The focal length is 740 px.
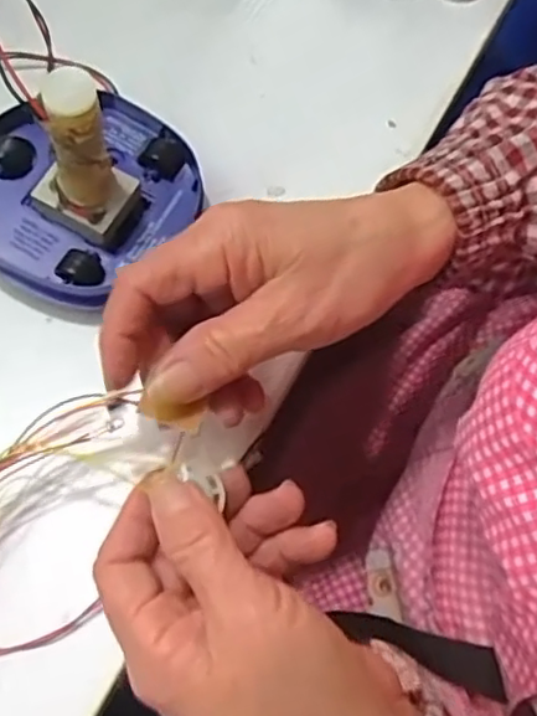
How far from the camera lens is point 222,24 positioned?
1.386ft

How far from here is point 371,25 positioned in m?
0.44

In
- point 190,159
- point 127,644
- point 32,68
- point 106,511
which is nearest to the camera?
point 127,644

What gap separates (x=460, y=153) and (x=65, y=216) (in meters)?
0.17

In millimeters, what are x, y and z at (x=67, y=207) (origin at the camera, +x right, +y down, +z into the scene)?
(-92, -69, 329)

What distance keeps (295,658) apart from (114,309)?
13.2 centimetres

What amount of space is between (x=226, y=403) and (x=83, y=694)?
0.404 feet

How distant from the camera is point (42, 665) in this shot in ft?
0.94

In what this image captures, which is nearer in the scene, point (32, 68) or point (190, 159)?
point (190, 159)

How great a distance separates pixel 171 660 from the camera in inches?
9.45

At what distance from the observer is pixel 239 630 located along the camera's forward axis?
235mm

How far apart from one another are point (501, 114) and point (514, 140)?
25 mm

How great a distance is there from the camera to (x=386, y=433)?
528mm

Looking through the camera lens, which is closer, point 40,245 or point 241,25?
point 40,245

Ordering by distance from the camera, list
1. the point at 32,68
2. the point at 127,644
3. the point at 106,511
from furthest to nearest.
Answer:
the point at 32,68 > the point at 106,511 > the point at 127,644

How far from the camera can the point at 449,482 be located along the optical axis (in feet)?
1.30

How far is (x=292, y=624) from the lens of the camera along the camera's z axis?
23.6 cm

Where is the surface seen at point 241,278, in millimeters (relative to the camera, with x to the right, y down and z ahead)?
(-11, -29, 271)

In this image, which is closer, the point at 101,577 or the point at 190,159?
the point at 101,577

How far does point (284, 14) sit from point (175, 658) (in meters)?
0.35

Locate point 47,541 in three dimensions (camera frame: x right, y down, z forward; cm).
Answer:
(-9.3, 7.6, 30.6)

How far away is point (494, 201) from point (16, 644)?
0.25 m

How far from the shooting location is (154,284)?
26.8cm
